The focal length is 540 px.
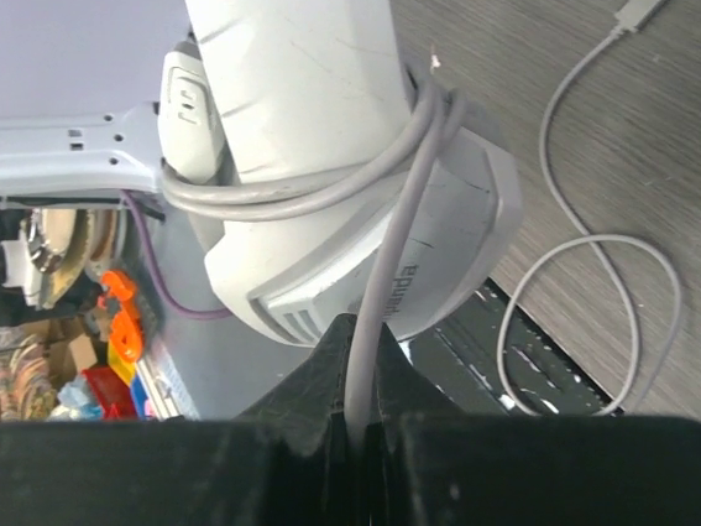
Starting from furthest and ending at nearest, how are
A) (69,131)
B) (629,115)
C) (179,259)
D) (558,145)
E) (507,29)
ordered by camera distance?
(179,259)
(69,131)
(507,29)
(558,145)
(629,115)

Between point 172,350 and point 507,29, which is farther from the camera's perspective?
point 172,350

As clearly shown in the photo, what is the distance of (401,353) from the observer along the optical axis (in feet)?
0.370

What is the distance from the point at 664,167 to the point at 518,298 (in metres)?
0.127

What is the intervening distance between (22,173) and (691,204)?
1.450 ft

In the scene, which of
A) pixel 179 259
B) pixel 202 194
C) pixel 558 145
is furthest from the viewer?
pixel 179 259

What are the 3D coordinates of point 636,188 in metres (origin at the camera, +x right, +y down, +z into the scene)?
(0.171, -0.044, 0.313)

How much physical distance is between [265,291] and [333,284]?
20mm

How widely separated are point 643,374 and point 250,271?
27.6 centimetres

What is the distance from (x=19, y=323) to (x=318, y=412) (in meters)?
1.603

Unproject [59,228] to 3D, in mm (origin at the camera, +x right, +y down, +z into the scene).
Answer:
(-462, -55, 866)

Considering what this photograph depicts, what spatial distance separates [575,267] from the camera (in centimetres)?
34.4

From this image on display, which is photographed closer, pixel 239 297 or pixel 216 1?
pixel 216 1

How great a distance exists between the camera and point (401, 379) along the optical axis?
9.7 cm

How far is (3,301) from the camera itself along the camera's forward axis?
1346 mm

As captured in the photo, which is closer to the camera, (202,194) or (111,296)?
(202,194)

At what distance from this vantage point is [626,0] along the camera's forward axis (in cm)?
31.1

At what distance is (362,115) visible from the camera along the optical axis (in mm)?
110

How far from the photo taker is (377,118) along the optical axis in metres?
0.111

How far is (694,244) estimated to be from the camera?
0.955 feet

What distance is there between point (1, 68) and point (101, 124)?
1.073ft

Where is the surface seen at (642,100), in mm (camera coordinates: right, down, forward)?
(172, -95, 306)

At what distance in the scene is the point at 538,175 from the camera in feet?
1.181
